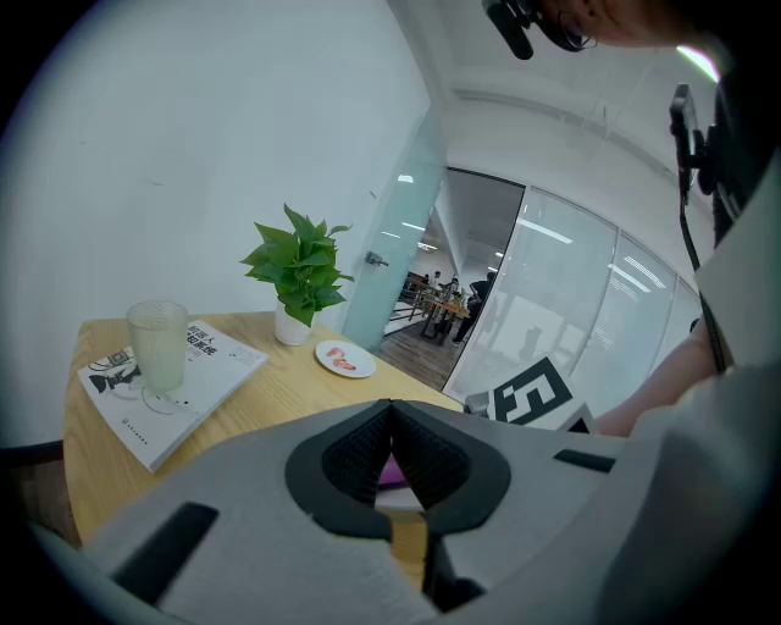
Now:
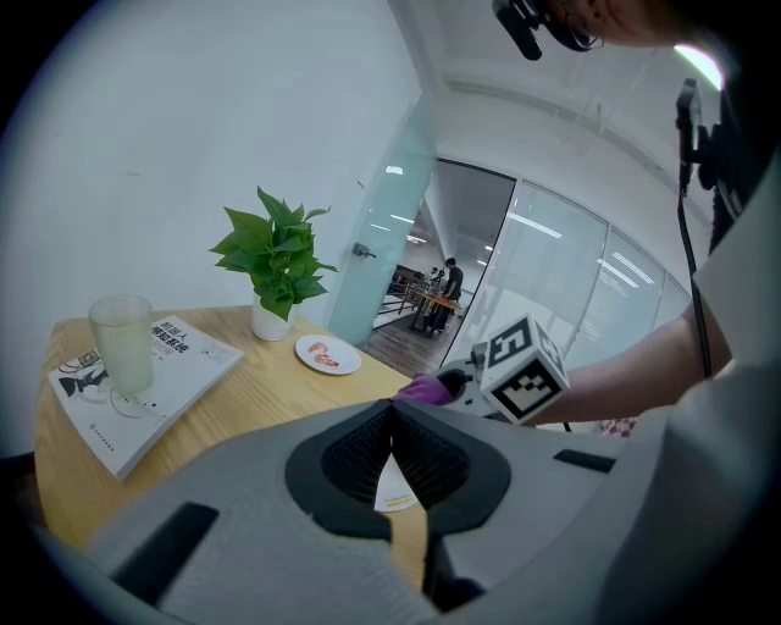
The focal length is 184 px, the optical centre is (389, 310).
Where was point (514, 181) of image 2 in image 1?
[523, 188]
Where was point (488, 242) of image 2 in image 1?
[499, 248]
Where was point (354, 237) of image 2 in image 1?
[367, 246]
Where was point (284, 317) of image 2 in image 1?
[308, 324]
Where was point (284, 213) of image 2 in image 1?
[309, 228]
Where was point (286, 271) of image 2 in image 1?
[308, 281]
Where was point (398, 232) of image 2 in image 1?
[409, 240]
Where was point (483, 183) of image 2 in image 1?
[493, 190]
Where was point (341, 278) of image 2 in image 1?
[354, 286]
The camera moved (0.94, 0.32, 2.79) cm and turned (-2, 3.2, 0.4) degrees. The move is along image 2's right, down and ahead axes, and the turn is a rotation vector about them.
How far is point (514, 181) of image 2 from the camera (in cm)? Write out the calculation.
Same point in image 1: (523, 188)
Lens distortion: too large to triangulate
Depth by eye: about 144.0 cm
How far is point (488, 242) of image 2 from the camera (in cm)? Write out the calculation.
Same point in image 1: (499, 248)
Lens distortion: too large to triangulate
Depth by eye: about 252.3 cm
